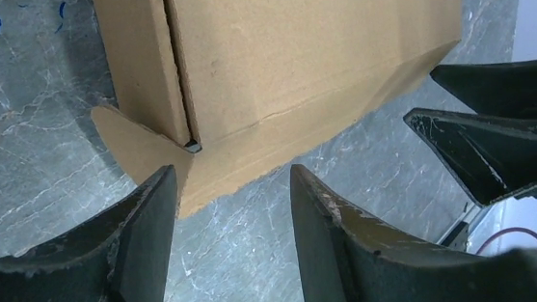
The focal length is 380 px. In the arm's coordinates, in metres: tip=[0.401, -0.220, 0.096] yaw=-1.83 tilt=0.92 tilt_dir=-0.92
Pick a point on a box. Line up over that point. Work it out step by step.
Box: at (263, 17)
Going straight down, the gripper lands at: (204, 162)
Error right in the picture ≈ 0.029 m
Error up in the picture ≈ 0.062 m
Picture right, in the arm's axes = (cos(yaw), sin(yaw)) = (cos(-1.83), sin(-1.83)) = (-0.256, -0.967)
Picture up, in the arm's axes = (-sin(yaw), cos(yaw)) = (0.967, -0.256)
Move = error right × picture right + error up × picture up = 0.029 × (-0.256, -0.967) + 0.062 × (0.967, -0.256) = (0.053, -0.044) m
New position = tip + move = (0.401, -0.220) + (0.053, -0.044) = (0.454, -0.264) m
Distance to move = √(0.053² + (-0.044)²) = 0.069 m
Lined up to begin with (within 0.02 m)? 0.069 ≥ 0.02, so no
